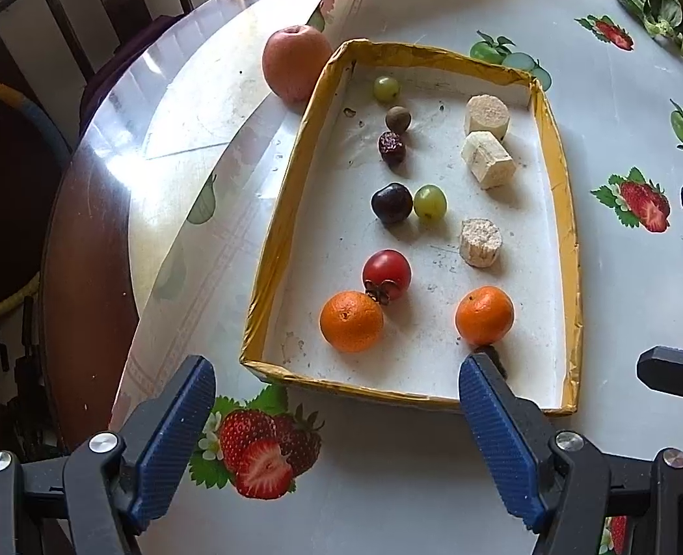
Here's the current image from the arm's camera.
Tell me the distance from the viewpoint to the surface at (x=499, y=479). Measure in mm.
about 81 mm
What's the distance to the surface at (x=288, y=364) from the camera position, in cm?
about 23.8 cm
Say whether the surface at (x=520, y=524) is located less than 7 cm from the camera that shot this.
no
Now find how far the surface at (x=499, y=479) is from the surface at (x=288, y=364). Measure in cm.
about 17.1 cm
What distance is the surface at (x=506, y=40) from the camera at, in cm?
about 36.0 cm
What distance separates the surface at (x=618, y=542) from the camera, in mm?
about 165 mm
